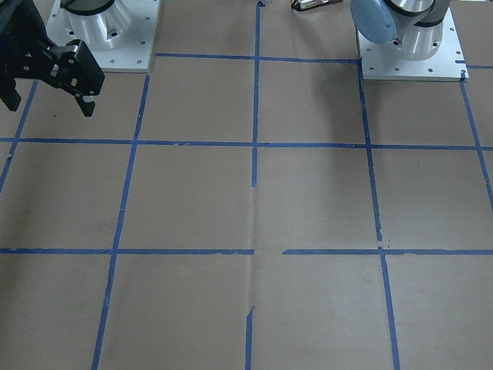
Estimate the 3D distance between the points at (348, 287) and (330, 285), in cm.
3.2
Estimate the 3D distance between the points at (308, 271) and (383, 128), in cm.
36.7
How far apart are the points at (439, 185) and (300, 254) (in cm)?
32.5
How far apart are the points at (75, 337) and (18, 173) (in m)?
0.357
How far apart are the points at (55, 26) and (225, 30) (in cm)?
40.0
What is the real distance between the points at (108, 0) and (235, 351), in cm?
77.2
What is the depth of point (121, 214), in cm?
87.9
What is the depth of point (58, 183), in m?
0.904
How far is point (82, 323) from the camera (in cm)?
77.6
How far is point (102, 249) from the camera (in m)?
0.839
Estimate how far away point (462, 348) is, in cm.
78.6
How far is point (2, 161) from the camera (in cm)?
92.4
